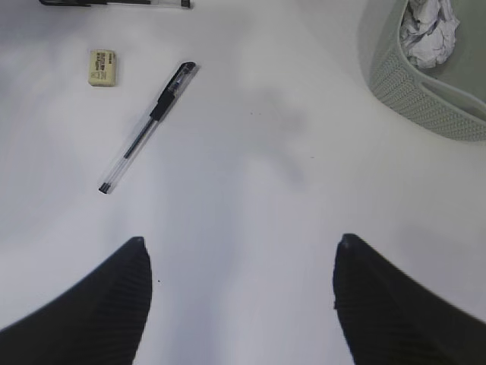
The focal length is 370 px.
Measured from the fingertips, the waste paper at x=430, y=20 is 318 millimeters away.
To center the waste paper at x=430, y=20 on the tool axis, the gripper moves 176 millimeters right and 54 millimeters up.
